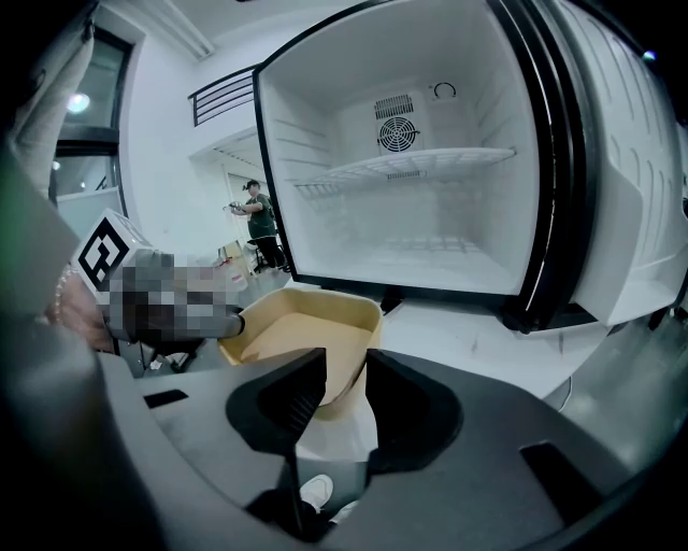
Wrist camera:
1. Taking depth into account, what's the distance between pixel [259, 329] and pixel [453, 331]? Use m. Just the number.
0.257
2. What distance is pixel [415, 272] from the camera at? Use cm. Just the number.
24.2
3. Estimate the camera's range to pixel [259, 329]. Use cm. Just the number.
18.7
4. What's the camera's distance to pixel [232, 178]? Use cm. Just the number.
314.4
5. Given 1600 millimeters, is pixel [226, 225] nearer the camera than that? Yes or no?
no
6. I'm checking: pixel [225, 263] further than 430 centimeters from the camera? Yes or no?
no
